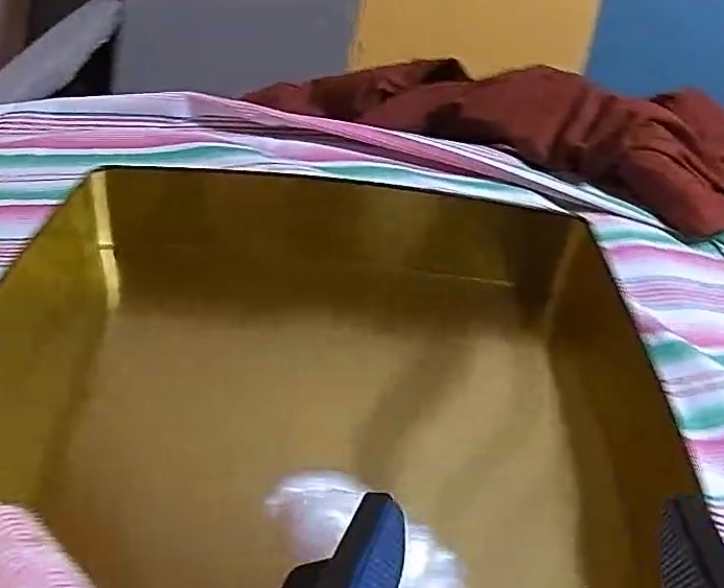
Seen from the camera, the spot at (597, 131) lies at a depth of 46.3 cm.
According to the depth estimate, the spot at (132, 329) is 30.0 cm from the camera.
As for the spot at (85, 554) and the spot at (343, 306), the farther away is the spot at (343, 306).
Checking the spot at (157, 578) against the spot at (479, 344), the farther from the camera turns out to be the spot at (479, 344).
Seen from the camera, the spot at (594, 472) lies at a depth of 25.4 cm.
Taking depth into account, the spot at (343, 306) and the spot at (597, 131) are 26.7 cm apart.
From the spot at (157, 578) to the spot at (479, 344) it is 19.0 cm.
